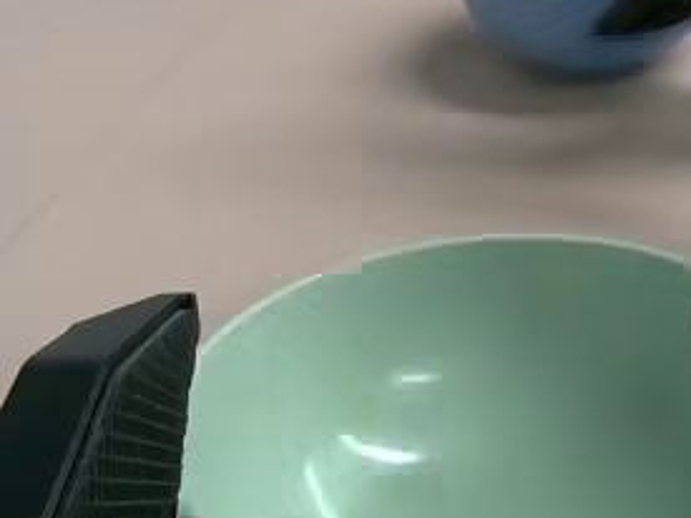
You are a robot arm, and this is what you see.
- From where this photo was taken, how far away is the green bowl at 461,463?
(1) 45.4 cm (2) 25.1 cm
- (2)
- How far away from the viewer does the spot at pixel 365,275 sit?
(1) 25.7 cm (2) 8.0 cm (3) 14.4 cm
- (1)
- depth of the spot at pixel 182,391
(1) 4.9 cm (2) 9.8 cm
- (2)
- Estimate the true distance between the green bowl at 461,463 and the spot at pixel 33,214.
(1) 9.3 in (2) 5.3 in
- (1)
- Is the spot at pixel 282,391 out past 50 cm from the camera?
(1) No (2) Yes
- (1)
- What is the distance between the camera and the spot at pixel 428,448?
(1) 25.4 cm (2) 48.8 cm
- (1)
